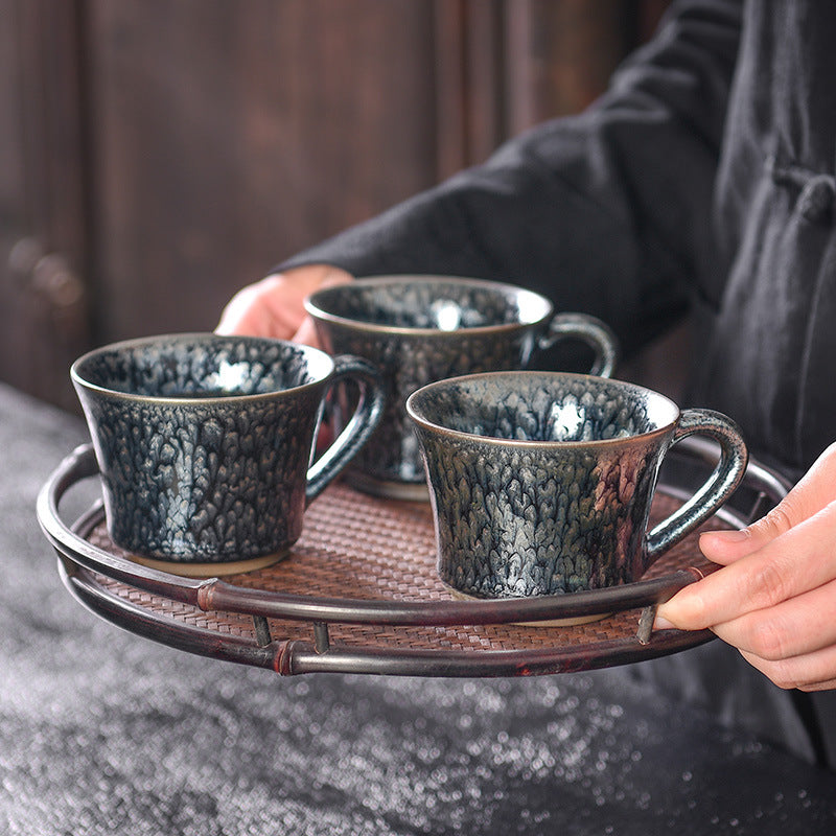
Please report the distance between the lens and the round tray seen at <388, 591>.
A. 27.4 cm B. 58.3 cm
B
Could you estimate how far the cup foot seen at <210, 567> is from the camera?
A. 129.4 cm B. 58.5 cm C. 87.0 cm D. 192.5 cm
B
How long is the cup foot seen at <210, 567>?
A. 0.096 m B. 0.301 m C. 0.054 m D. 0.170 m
C
